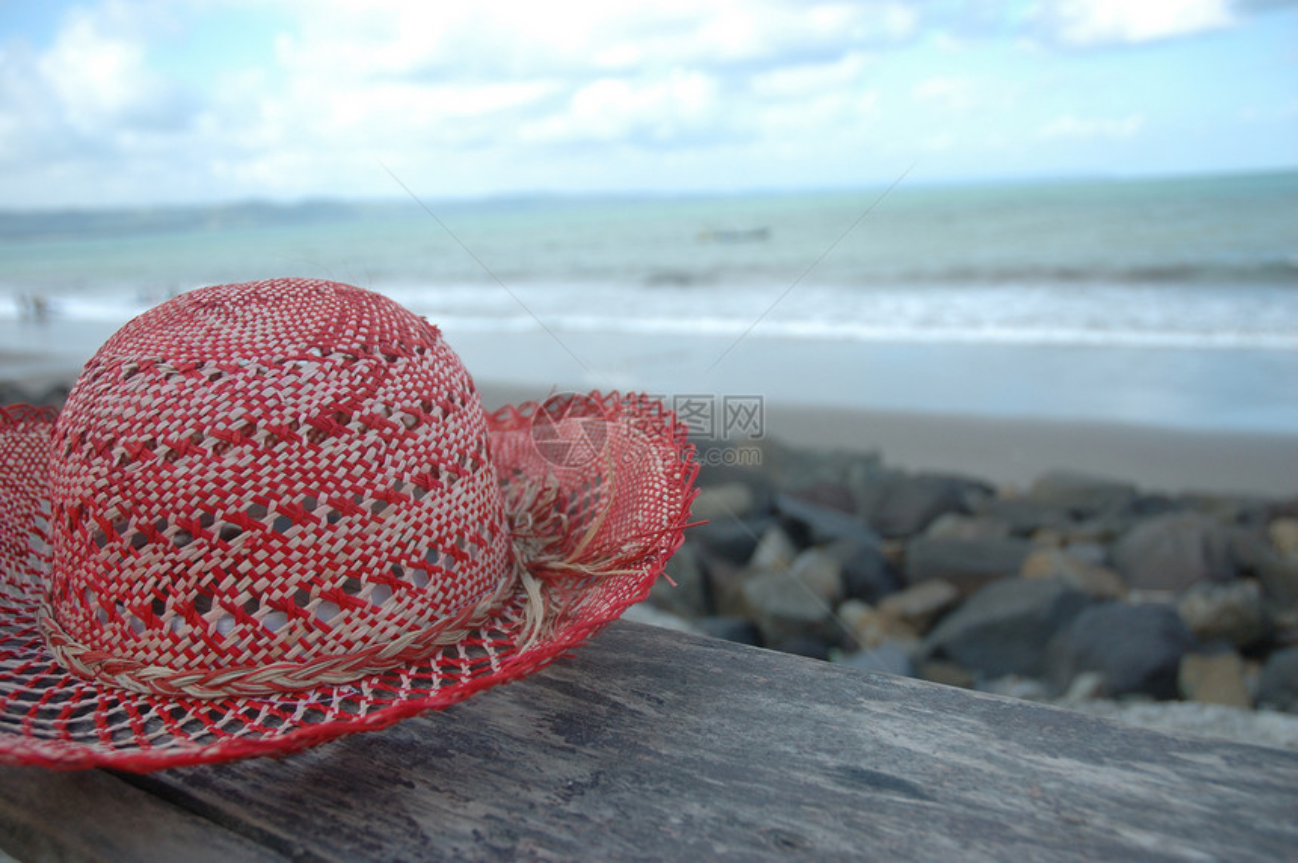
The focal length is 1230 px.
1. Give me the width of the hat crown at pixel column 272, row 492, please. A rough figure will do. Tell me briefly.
My estimate is 180 millimeters.
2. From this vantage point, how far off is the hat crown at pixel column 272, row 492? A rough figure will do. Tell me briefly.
That's 491 millimeters.
